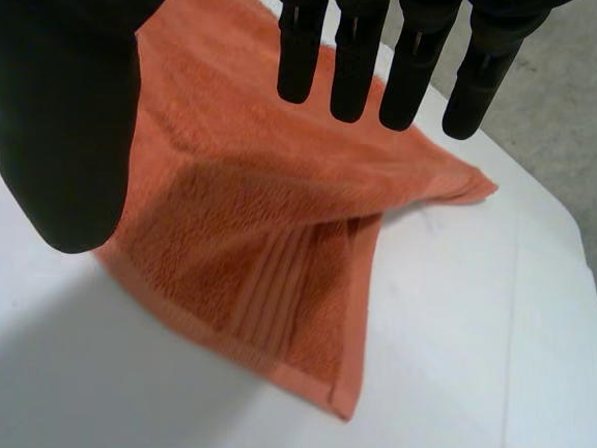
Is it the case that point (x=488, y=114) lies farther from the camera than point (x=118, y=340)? yes
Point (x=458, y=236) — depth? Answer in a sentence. The distance from the camera to point (x=458, y=236) is 37.3cm.
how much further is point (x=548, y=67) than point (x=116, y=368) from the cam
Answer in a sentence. Measured from the camera, point (x=548, y=67) sits behind point (x=116, y=368) by 44.7cm.
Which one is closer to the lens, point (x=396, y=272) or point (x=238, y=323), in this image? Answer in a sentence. Of point (x=396, y=272) and point (x=238, y=323), the one in front from the camera's view is point (x=238, y=323).
